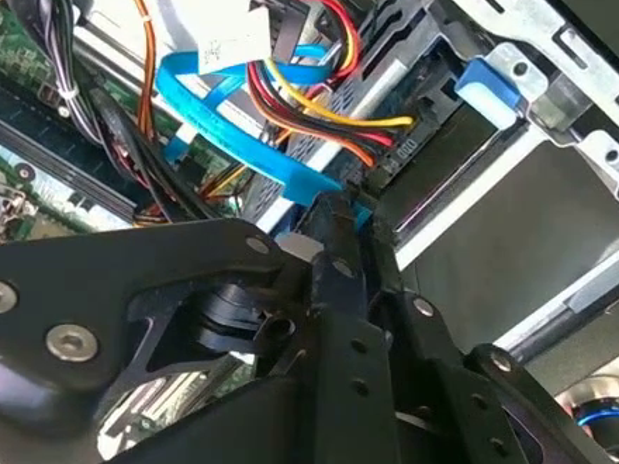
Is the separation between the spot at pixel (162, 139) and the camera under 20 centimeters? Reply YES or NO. NO
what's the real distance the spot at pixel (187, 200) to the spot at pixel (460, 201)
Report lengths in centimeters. About 13.4 centimeters
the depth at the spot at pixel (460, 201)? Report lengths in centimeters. About 16.3 centimeters
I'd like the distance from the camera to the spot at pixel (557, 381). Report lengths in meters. About 0.171 meters
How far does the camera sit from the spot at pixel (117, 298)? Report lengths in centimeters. About 8.0 centimeters
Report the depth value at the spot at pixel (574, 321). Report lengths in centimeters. About 16.2 centimeters
